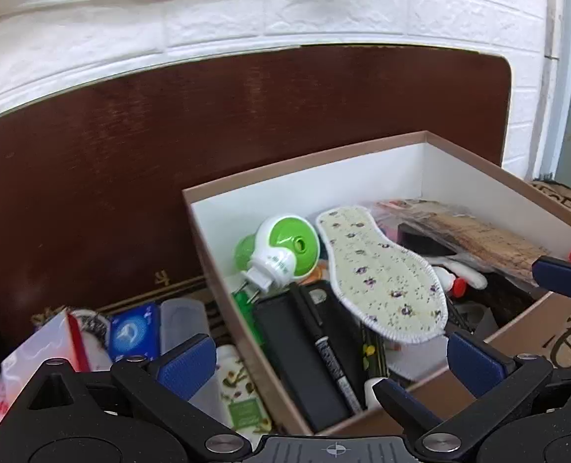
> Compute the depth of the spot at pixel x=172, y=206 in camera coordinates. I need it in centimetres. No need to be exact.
36cm or so.
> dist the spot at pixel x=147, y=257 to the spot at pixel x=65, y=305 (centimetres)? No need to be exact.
My estimate is 11cm.
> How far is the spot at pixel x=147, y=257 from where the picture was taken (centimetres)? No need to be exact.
Roughly 37cm from the viewpoint.
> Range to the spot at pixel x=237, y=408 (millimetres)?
Close to 272mm.
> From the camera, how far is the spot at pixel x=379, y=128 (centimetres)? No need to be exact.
Maybe 42cm.
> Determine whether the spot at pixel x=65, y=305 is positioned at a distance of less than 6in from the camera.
no
